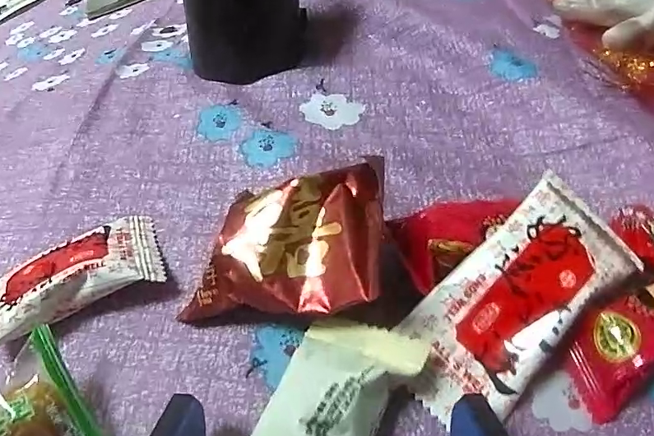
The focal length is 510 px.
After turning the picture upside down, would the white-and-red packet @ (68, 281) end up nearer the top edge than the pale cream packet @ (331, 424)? no
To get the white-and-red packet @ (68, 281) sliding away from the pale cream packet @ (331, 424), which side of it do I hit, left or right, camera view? right
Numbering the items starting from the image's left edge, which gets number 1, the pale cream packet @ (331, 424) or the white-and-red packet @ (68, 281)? the white-and-red packet
